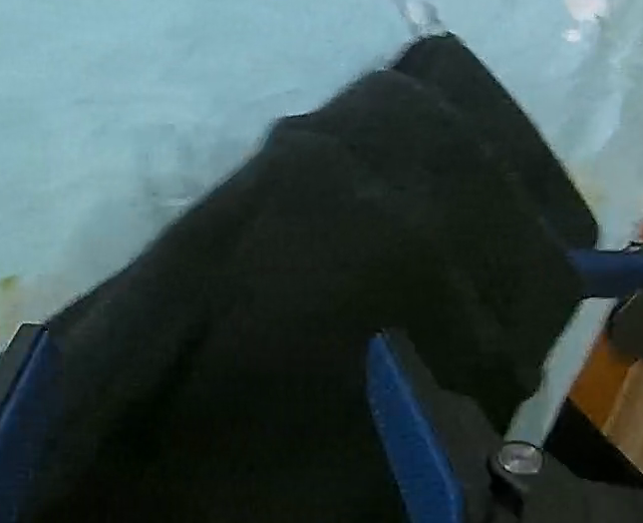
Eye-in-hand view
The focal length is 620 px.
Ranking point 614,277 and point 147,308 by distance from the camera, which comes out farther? point 614,277
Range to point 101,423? 6.9 inches from the camera.
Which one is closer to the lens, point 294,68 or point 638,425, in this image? Point 294,68, I think.
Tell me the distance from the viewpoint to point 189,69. The depth is 9.9 inches.
